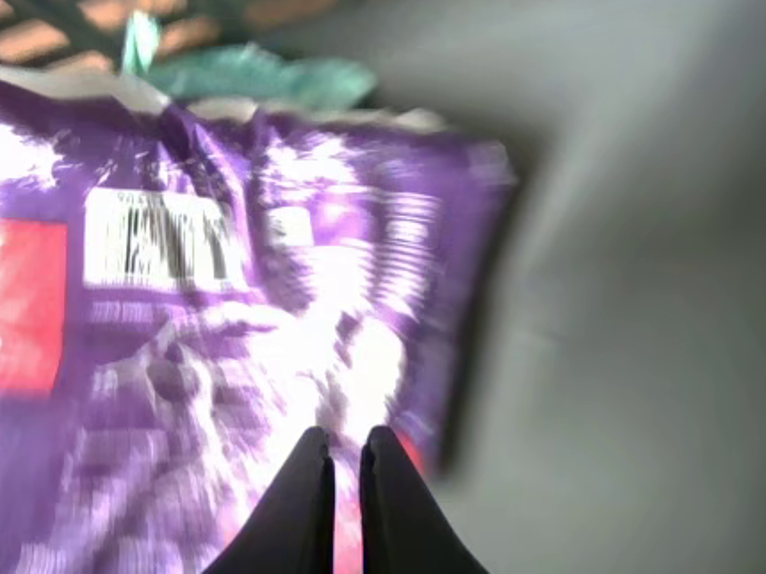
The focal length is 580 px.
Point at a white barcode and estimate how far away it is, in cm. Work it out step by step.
Pixel: (162, 245)
Opposite edges: (163, 288), (167, 194)
Size in the image = √((167 - 163)² + (288 - 194)²) = 94 px
True size ≈ 2.6 cm
Depth = focal length × true size / size in the image = 580 × 2.6 / 94 = 16.0 cm
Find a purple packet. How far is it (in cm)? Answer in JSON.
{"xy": [202, 261], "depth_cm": 16.3}
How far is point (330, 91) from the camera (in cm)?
18.9
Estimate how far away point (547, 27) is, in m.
0.180
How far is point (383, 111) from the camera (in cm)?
19.0
